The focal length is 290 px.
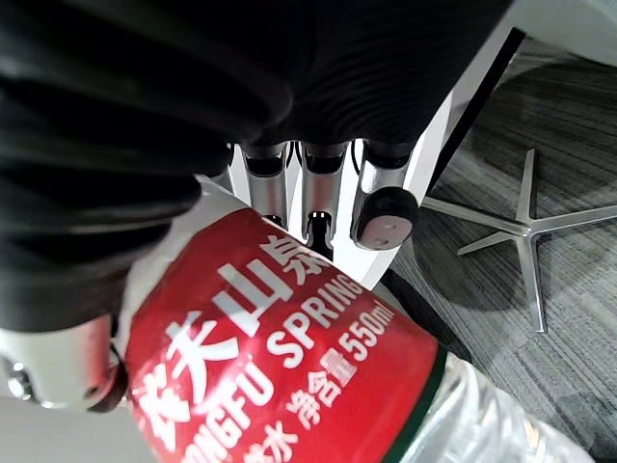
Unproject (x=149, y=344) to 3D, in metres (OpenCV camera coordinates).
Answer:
(-0.036, 0.025, 0.071)

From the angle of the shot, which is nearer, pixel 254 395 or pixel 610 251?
pixel 254 395

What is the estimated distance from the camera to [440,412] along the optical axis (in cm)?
6.3

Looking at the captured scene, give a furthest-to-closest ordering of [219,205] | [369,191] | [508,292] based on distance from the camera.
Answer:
[508,292]
[369,191]
[219,205]

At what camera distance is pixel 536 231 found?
0.670m

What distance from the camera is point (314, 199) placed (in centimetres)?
13.3

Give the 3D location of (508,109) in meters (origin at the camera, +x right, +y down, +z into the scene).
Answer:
(0.598, -0.381, 0.820)

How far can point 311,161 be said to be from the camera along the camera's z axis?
116 millimetres

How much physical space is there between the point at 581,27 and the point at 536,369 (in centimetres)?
65.5

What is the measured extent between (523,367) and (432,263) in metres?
0.438

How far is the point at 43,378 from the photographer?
0.215ft

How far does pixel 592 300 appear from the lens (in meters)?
0.568

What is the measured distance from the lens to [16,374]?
66 millimetres

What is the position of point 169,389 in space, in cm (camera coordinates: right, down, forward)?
(-3.0, 3.4, 6.8)

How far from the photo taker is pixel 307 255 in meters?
0.081

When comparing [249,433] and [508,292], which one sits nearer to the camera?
[249,433]

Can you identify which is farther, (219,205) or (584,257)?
(584,257)

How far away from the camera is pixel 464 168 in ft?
3.106

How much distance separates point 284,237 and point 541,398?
83.2cm

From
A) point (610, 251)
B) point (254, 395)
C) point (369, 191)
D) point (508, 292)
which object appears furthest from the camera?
point (508, 292)

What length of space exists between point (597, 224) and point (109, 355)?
845 mm

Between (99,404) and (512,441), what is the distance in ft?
0.339

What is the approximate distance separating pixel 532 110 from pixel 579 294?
0.482 metres
